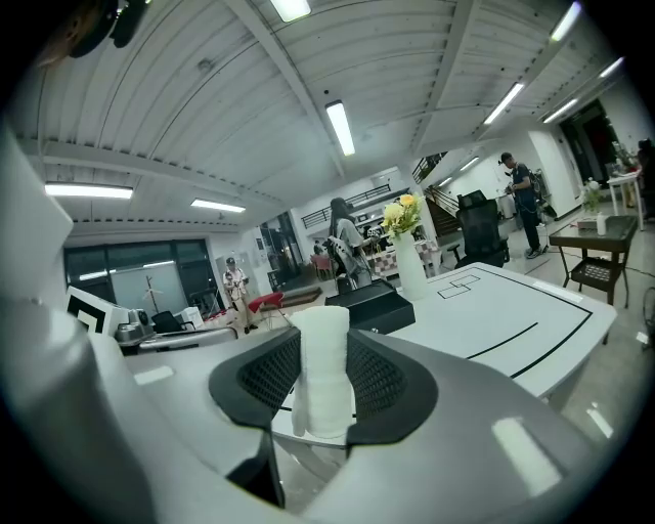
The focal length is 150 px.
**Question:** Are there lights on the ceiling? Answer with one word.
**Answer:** Yes

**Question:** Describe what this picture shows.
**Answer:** A fisheye view from a gripper shows a white roll-like object between its black jaws, with a white table, a vase of flowers, office chairs and several people in a large bright room.

**Question:** Please tell me the depth of the box seen at (374, 302) as seen from the camera.
**Answer:** The camera is 0.47 m from the box seen at (374, 302).

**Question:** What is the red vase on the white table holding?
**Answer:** The vase on the white table is white, not red, and it holds yellow and pale flowers.

**Question:** Kindly provide the distance between the spot at pixel (243, 159) and the spot at pixel (451, 343).
**Answer:** roughly 3.02 m

